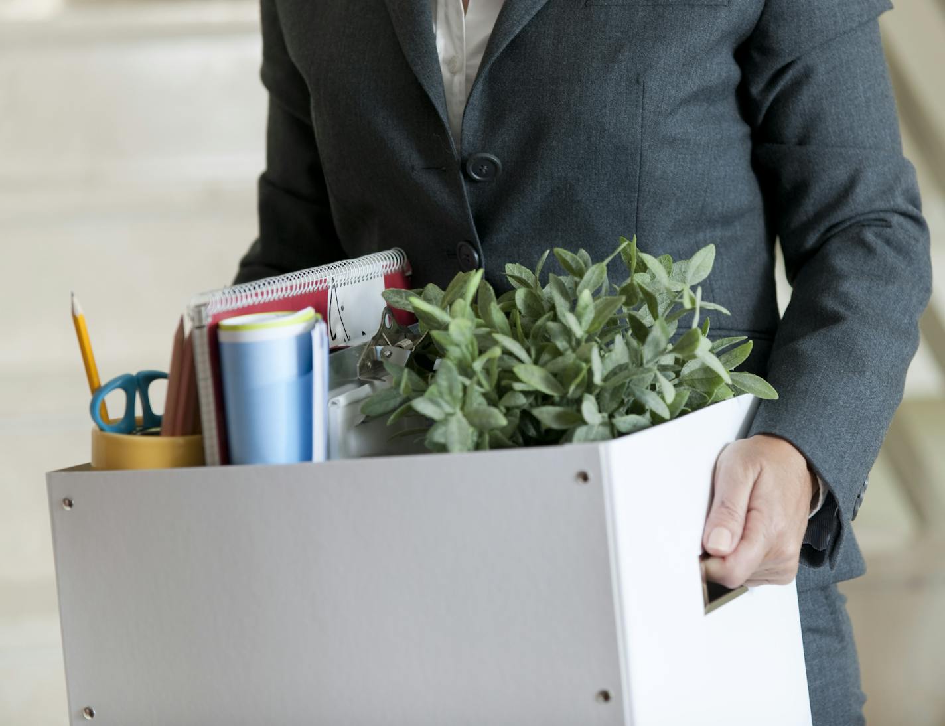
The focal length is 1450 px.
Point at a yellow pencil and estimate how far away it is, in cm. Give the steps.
Pixel: (87, 352)
Edges: (72, 293), (104, 420)
Span in pixels = sqrt((104 - 72)^2 + (420 - 293)^2) = 131 px
Physical span: about 7.9 cm
Distance from the camera = focal length * physical span / span in pixels = 1450 * 7.9 / 131 = 87.4 cm
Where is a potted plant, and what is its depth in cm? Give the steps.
Pixel: (563, 354)
Edges: (367, 399), (748, 340)
Span in pixels = sqrt((748 - 367)^2 + (399 - 340)^2) = 386 px
Physical span: about 22.1 cm
Distance from the camera = focal length * physical span / span in pixels = 1450 * 22.1 / 386 = 83.0 cm
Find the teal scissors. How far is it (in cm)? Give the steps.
Pixel: (131, 394)
Edges: (100, 429), (164, 372)
Span in pixels = sqrt((164 - 100)^2 + (429 - 372)^2) = 86 px
Physical span: about 5.2 cm
Distance from the camera = focal length * physical span / span in pixels = 1450 * 5.2 / 86 = 87.7 cm
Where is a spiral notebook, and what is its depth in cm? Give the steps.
Pixel: (291, 291)
Edges: (196, 376), (403, 251)
Span in pixels = sqrt((403 - 196)^2 + (376 - 251)^2) = 242 px
Physical span: about 15.4 cm
Distance from the camera = focal length * physical span / span in pixels = 1450 * 15.4 / 242 = 92.3 cm
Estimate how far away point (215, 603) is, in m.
0.83
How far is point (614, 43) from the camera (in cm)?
101.3
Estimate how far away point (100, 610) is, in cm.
85.2
